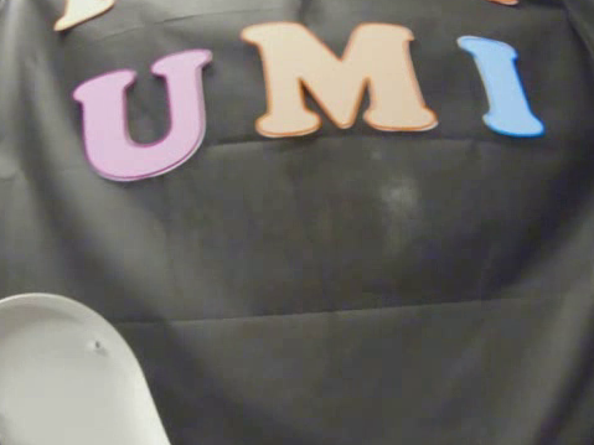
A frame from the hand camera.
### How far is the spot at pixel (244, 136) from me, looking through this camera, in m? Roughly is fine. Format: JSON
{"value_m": 0.76}

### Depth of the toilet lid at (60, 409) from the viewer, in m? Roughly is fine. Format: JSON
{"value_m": 0.41}

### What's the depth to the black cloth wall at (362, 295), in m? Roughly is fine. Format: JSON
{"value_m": 0.74}

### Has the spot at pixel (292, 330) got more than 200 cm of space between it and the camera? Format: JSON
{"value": false}

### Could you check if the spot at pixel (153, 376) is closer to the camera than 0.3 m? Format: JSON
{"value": false}

